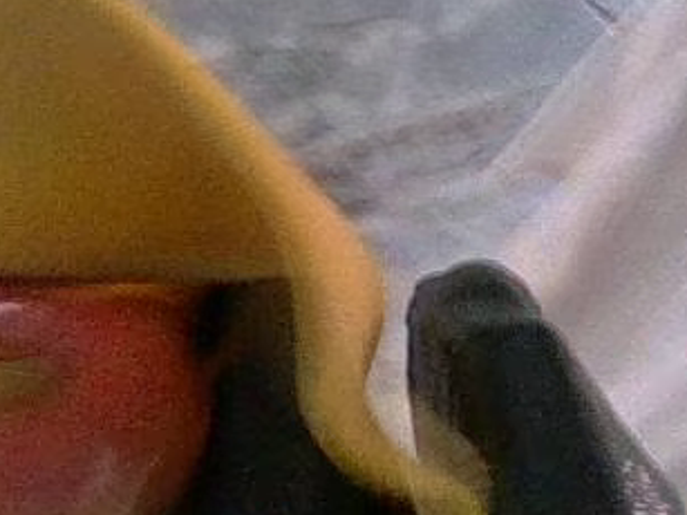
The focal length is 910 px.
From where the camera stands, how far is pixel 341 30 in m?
1.149

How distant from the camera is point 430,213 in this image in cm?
103.2

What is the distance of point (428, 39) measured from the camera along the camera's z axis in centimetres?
117.7

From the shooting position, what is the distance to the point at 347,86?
1.101m
